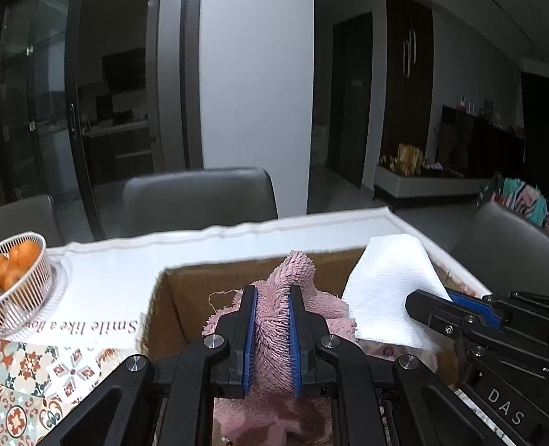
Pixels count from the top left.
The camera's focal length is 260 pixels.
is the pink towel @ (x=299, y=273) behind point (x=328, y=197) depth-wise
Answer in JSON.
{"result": false}
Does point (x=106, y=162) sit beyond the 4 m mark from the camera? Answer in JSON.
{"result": false}
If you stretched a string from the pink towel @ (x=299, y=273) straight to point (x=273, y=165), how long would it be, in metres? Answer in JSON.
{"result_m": 1.28}
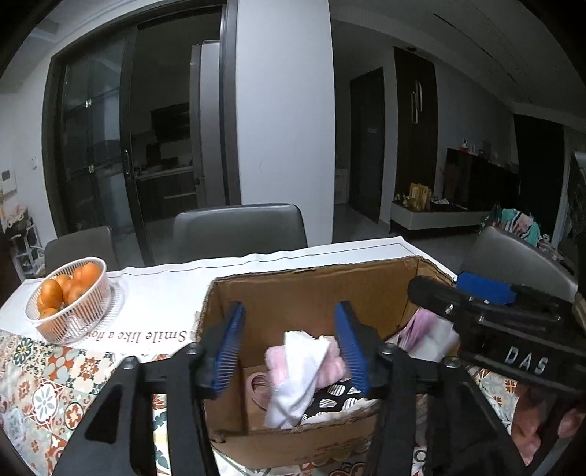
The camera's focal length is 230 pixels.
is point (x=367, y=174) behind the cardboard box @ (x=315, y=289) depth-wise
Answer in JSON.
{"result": true}
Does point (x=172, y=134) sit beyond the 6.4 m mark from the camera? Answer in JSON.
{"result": false}
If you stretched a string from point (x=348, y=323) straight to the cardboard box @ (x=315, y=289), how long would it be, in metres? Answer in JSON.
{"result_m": 0.12}
